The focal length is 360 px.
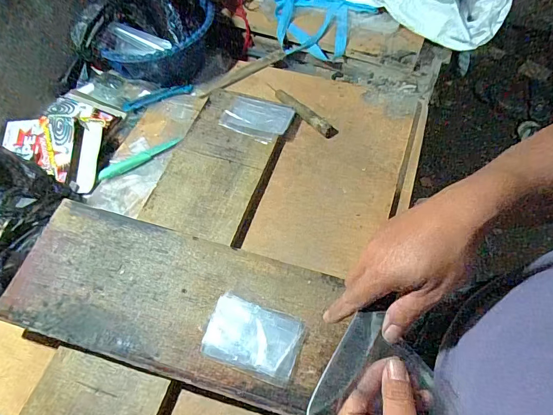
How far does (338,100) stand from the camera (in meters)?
0.72

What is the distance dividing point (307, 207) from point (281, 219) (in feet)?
0.16

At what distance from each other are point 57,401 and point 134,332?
0.12 m

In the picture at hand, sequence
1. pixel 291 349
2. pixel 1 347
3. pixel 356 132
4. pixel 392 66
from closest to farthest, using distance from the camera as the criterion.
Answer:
pixel 291 349 → pixel 1 347 → pixel 356 132 → pixel 392 66

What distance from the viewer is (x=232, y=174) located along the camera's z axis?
611 millimetres

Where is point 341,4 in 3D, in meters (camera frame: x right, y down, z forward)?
(0.143, -0.447, 0.798)

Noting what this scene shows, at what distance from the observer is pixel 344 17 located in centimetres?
78.1

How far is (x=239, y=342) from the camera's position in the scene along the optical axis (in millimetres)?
453

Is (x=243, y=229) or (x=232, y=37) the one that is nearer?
(x=243, y=229)

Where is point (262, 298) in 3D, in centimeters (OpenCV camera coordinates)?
(-1.9, 12.2, 48.9)

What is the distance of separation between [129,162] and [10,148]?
20.4cm

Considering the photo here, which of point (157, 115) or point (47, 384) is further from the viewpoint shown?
point (157, 115)

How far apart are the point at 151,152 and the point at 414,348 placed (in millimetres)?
531

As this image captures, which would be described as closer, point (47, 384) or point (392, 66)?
point (47, 384)

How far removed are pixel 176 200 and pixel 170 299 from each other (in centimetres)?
17.3

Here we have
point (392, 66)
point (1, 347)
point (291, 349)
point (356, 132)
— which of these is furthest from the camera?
point (392, 66)

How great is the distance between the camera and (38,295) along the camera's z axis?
0.48 metres

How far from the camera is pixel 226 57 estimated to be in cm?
78.7

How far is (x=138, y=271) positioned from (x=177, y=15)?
475 millimetres

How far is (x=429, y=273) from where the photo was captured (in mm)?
298

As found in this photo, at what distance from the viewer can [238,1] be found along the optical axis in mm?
787

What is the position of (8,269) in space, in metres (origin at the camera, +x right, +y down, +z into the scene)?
(-0.378, 0.088, 0.512)

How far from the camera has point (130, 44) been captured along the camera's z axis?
0.72m
